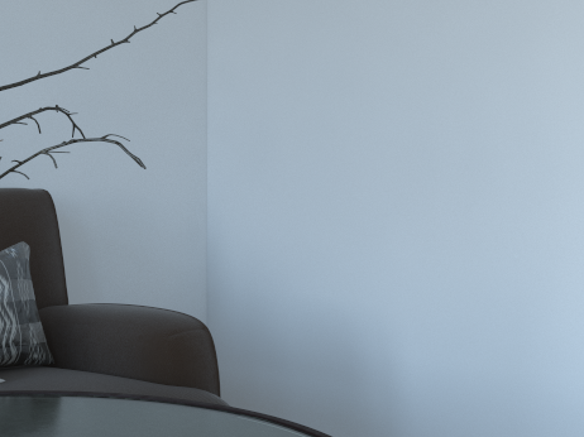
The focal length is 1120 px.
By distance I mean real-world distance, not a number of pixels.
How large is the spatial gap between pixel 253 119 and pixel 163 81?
0.30 metres

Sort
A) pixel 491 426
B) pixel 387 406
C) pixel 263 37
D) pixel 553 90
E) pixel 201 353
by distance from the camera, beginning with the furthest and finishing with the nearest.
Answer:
pixel 263 37 → pixel 387 406 → pixel 491 426 → pixel 553 90 → pixel 201 353

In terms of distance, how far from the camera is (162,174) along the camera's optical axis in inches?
139

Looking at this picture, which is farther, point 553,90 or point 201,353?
point 553,90

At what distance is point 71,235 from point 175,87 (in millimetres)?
600

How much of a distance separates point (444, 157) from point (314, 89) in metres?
0.51

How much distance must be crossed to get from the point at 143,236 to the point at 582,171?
1.39 m

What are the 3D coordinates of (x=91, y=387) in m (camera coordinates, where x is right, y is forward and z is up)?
(-0.42, 2.37, -0.35)

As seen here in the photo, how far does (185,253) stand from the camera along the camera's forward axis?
364cm

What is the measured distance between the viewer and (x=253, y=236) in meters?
3.57

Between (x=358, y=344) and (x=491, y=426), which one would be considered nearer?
(x=491, y=426)

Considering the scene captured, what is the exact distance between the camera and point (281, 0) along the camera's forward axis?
11.3 ft

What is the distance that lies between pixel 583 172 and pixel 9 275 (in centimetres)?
142

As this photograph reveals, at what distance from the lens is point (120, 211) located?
135 inches

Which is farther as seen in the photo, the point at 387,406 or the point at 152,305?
the point at 152,305

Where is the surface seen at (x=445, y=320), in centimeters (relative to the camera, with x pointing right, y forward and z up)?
(43, 312, -28)

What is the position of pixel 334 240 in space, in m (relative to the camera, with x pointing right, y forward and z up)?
(0.13, 3.36, -0.07)

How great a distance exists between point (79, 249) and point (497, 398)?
128 centimetres

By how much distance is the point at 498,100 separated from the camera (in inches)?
117

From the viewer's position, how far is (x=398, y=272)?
3211 mm

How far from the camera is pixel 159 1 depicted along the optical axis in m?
3.49

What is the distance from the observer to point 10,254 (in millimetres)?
2670

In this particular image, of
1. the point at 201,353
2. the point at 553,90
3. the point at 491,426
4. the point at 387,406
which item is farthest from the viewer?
the point at 387,406
